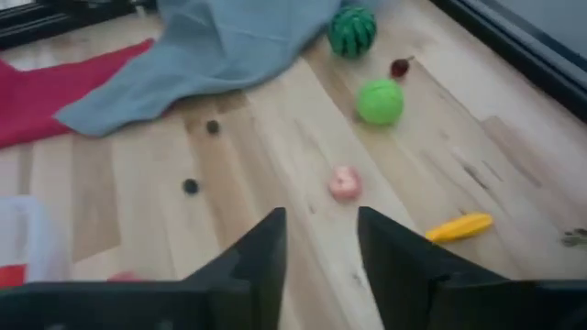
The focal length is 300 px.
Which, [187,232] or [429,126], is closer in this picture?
[187,232]

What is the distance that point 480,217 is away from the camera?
0.262 m

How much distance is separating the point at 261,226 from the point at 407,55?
383 mm

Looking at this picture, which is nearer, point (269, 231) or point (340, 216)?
point (269, 231)

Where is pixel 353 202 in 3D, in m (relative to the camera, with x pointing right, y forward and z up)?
(0.057, 0.291, -0.034)

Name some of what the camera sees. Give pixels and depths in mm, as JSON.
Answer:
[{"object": "green ball", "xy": [381, 101], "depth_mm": 310}, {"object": "striped melon", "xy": [352, 31], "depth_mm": 350}, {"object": "grey cloth", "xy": [220, 46], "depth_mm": 399}]

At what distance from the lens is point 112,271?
0.270 metres

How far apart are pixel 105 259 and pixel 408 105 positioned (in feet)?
1.166

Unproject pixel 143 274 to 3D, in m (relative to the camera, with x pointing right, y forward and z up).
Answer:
(-0.136, 0.267, -0.097)

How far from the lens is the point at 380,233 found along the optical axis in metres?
0.083

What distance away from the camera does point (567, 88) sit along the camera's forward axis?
1.080 ft

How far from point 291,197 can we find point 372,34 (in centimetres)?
22.3

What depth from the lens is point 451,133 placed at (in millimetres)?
325

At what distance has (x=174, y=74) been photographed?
36.5 centimetres

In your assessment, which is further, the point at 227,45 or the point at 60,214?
the point at 227,45

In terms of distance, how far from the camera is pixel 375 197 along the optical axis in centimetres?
29.1

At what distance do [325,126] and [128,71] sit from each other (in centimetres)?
27.5

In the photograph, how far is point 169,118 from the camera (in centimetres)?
36.3
